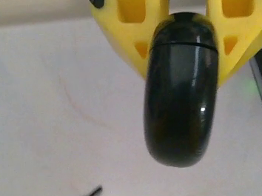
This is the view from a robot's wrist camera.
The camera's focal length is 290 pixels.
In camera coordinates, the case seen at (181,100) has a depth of 0.076 m.
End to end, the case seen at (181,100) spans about 0.045 m.
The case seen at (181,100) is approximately 0.019 m in width.
